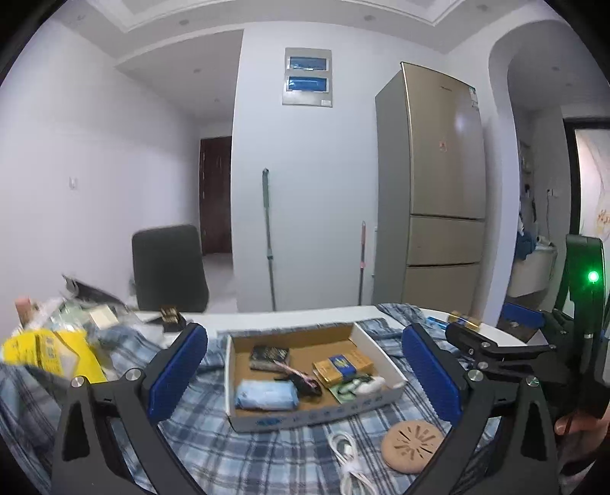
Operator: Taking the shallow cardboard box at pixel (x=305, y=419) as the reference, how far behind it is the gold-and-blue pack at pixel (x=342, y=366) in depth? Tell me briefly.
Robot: 9.9 cm behind.
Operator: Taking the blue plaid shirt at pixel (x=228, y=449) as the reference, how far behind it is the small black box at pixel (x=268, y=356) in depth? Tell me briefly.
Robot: 16.4 cm behind.
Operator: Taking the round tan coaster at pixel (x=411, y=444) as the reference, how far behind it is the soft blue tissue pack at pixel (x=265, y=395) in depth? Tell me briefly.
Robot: 8.6 cm behind.
